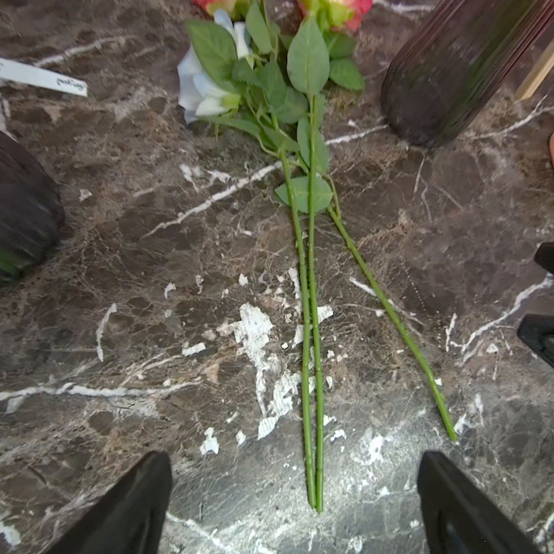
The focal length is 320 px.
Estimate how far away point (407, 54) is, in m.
0.307
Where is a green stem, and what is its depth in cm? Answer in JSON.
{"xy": [312, 172], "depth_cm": 30.6}
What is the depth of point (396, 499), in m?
0.278
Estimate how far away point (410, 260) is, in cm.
32.5
